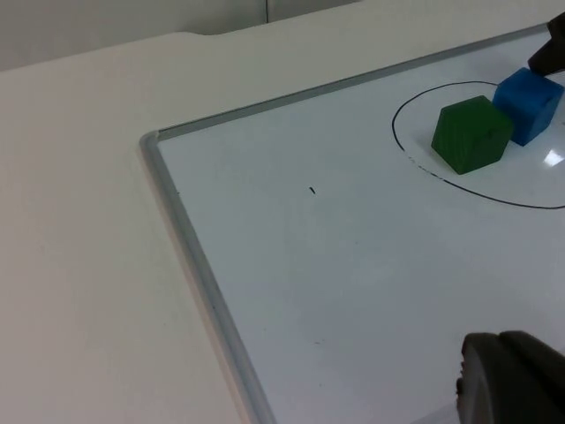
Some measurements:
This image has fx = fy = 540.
<question>For a 6 centimeters opening, is the green cube at (473, 132) narrow enough? Return a boolean.</question>
<answer>false</answer>
<question>Judging from the image, how far is the blue cube at (526, 96) from the board at (350, 260)? Use a full sentence.</question>
<answer>A string stretched from the blue cube at (526, 96) to the board at (350, 260) would measure 24.4 centimeters.</answer>
<question>How far off is the board at (350, 260) from whoever took this picture? Use a full sentence.</question>
<answer>The board at (350, 260) has a depth from the camera of 46.8 centimeters.</answer>
